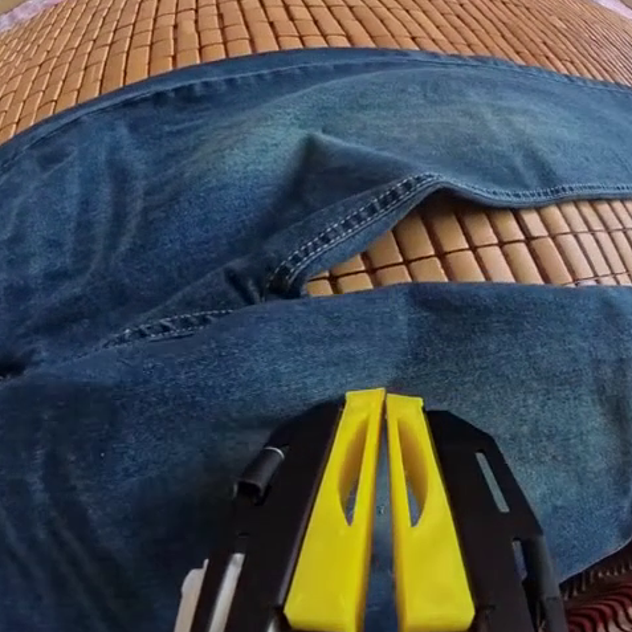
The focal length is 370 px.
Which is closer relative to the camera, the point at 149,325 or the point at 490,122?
the point at 149,325

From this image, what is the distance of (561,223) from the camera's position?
1.096 feet

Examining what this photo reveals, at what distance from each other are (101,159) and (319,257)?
0.242 m

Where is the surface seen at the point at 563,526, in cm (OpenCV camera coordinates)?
(18.8, 15.8, 21.2)

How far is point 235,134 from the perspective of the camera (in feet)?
1.096

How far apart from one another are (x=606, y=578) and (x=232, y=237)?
70.8 cm

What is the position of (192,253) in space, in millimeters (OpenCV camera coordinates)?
(-97, -50, 290)

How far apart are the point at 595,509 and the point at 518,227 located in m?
0.273

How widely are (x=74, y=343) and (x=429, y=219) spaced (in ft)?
1.025

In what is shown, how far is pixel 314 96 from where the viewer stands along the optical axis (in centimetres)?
36.3

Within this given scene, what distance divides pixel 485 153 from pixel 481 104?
0.311 feet

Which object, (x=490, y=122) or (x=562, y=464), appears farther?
(x=490, y=122)

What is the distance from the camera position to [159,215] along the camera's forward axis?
0.300 meters

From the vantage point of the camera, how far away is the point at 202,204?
30.1 centimetres

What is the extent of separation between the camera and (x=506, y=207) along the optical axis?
1.089 feet

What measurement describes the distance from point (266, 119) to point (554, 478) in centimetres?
40.2

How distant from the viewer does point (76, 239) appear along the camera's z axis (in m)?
0.292

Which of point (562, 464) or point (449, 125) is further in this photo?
point (449, 125)

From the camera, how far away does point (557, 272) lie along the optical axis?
31.0 centimetres

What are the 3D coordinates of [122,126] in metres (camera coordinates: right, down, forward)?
(-0.202, -0.197, 0.343)

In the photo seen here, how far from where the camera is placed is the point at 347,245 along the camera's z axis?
288 mm
